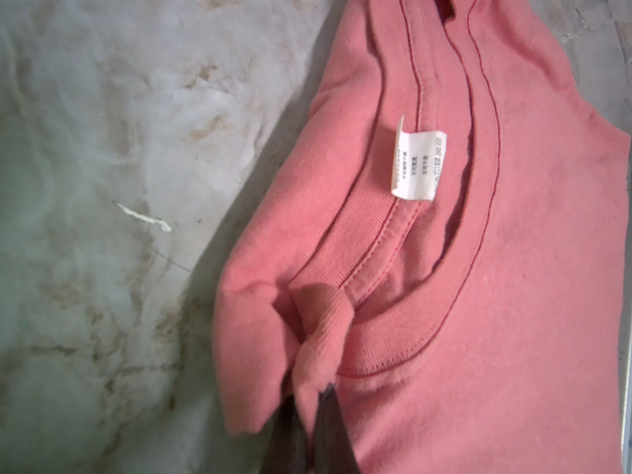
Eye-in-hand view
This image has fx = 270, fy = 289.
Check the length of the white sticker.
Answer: 2.8 centimeters.
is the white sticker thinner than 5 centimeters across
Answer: Yes.
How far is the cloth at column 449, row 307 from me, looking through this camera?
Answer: 11.2 centimeters.
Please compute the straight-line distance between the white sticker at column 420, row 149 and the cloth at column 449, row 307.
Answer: 6.3 centimeters.
